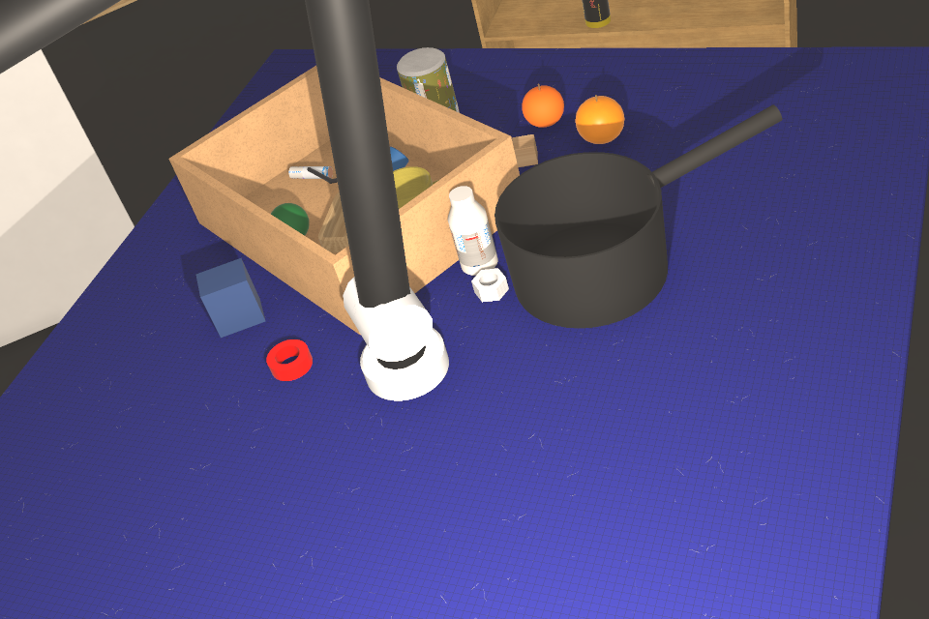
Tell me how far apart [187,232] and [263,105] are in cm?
21.9

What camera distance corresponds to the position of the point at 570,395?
1306 millimetres

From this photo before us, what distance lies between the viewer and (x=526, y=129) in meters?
1.707

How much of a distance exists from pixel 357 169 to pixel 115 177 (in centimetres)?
240.2

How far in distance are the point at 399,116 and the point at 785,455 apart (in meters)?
0.775

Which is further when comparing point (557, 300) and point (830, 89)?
point (830, 89)

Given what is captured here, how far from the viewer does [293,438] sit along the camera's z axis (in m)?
1.349

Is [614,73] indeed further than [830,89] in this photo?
Yes

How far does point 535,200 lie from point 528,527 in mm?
460

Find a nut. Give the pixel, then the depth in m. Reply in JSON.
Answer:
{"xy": [486, 287], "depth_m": 1.438}

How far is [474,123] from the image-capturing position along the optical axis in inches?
60.24

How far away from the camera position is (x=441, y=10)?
3688mm

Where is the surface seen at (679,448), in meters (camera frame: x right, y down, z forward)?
(0.228, 0.147, 1.218)

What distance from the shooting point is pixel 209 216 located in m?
1.648

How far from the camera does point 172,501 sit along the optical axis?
131.8 centimetres

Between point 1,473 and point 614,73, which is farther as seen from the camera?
point 614,73

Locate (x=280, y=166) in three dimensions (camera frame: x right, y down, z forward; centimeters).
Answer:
(-28.1, -21.7, 175.1)

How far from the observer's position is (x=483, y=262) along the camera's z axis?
147.8 centimetres
